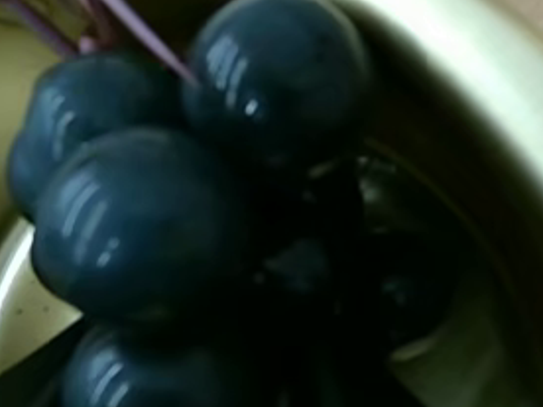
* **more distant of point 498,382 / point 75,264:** Point 498,382
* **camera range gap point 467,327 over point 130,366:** 5 centimeters
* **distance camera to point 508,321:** 13 centimeters
